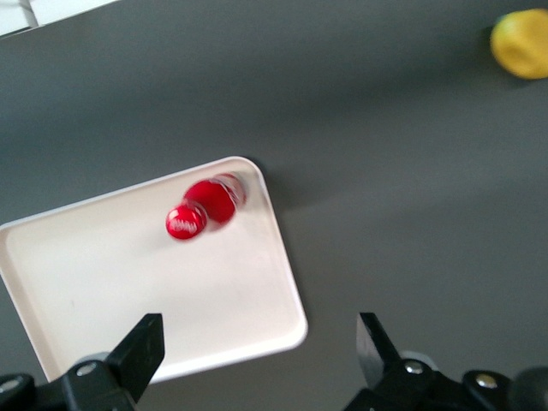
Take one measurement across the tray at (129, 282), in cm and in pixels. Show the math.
True span ~ 37.5 cm
Edges: (22, 323), (283, 246)
Apparent span = sqrt((283 - 22)**2 + (323 - 246)**2) = 272 px
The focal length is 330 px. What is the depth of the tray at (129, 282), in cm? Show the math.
Depth = focal length * true span / apparent span = 330 * 37.5 / 272 = 45.5 cm
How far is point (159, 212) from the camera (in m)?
0.427
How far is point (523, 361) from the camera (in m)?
0.450
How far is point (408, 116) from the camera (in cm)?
40.3
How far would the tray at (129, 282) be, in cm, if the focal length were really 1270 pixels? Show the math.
Depth = focal length * true span / apparent span = 1270 * 37.5 / 272 = 175.1 cm
